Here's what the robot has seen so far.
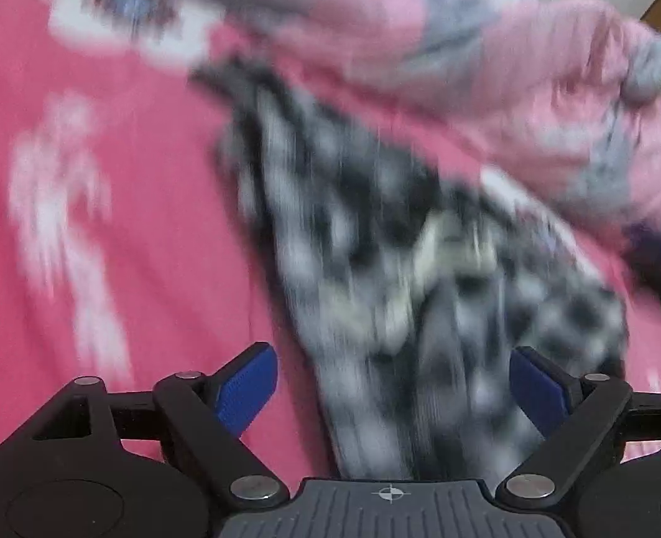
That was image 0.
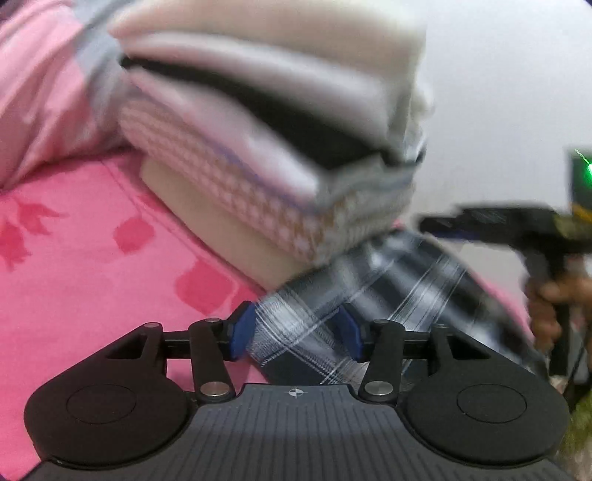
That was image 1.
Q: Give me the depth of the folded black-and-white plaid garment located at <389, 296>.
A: 170 mm
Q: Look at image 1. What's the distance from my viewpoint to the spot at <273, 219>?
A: 162 mm
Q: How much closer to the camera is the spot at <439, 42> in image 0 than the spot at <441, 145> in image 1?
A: 347 mm
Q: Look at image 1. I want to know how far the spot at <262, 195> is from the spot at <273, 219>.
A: 15 mm
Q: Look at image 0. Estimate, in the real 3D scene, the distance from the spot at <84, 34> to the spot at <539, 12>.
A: 604 mm
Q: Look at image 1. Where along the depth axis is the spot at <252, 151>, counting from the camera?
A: 142 mm
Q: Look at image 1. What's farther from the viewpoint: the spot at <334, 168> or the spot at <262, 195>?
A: The spot at <262, 195>
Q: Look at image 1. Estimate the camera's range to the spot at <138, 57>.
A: 166 mm
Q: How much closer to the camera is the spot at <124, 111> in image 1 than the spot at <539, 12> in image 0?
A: 346 mm
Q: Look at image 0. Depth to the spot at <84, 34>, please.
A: 330 mm
